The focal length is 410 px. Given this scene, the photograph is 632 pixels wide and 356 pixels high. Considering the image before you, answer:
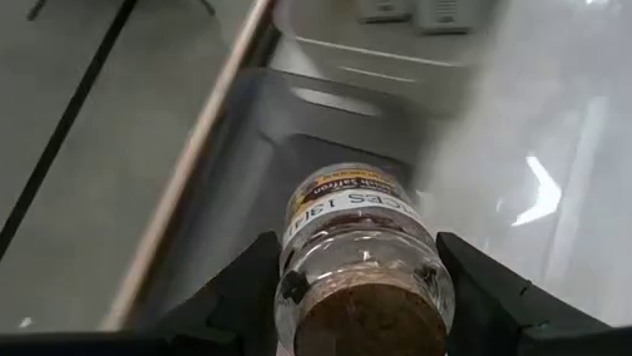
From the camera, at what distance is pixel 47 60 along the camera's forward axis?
5.769 ft

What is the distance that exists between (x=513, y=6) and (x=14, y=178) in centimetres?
185.3

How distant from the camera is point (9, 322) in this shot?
4.510 feet

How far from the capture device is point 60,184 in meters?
1.512

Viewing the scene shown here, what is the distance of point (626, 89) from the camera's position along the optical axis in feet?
0.899

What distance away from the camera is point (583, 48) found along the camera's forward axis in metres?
0.291

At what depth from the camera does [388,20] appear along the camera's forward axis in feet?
1.063

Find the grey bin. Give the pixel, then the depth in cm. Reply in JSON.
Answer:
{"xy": [292, 120], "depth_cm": 33.9}

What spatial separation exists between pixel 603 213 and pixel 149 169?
139.5 centimetres

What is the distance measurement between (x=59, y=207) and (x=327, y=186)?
1671mm

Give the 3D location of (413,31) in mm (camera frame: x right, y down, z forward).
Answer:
(78, -117, 325)

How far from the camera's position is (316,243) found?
0.083 m

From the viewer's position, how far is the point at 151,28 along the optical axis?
5.370ft

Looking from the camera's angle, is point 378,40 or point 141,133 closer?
point 378,40

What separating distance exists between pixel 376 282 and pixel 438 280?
0.015m

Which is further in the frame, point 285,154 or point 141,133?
point 141,133

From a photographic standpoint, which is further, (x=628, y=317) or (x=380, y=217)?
(x=628, y=317)

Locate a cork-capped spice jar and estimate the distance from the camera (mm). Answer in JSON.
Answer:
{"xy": [365, 271], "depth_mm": 73}

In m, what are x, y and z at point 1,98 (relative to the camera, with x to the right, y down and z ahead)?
(-1.368, -0.346, 1.765)
